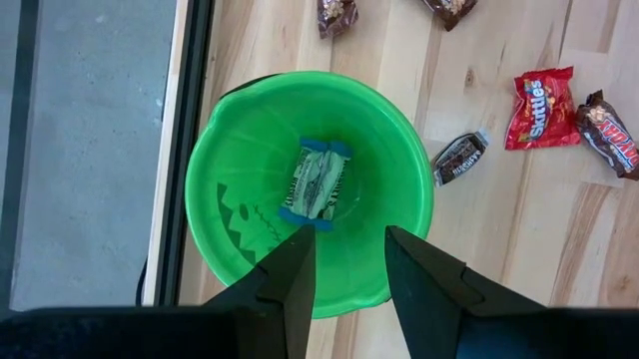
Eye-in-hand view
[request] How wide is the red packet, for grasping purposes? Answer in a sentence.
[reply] The physical width of the red packet comes out to 2.3 in.
